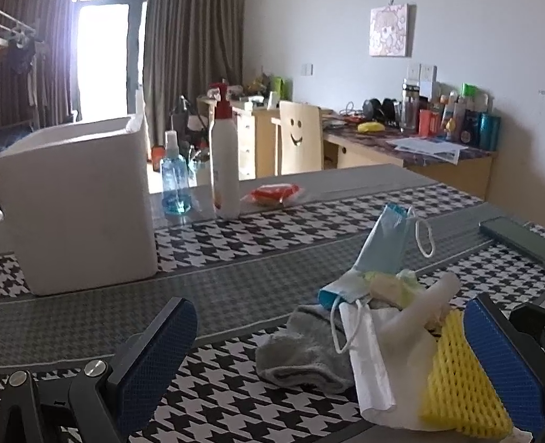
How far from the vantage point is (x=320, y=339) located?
0.251m

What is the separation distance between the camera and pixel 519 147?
0.956m

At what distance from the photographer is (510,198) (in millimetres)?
1038

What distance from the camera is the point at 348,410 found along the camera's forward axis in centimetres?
19.4

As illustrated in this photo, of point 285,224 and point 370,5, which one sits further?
point 370,5

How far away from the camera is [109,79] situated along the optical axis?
3.185 metres

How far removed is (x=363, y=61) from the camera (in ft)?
5.504

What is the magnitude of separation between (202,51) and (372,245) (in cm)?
376.2

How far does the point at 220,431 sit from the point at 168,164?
0.384m

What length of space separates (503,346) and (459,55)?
1478mm

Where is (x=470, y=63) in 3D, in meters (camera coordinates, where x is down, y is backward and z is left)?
(-0.676, -1.066, -0.815)

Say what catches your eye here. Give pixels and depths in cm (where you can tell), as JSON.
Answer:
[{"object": "white foam roll", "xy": [424, 304], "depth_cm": 24.4}, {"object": "red packet", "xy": [275, 194], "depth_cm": 51.8}, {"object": "white pump bottle", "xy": [225, 160], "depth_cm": 45.0}, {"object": "yellow foam net", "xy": [461, 391]}, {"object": "white foam box", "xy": [75, 202], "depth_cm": 27.8}, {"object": "grey sock", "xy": [304, 351], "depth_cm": 23.1}]

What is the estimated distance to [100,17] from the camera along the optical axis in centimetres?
283.0

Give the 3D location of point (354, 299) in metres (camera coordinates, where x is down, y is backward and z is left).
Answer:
(0.068, -0.267, -0.069)

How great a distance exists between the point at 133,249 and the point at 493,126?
4.163 ft

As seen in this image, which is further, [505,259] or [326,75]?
[326,75]

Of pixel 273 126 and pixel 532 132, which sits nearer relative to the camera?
pixel 532 132

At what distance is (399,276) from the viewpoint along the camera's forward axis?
0.930 ft
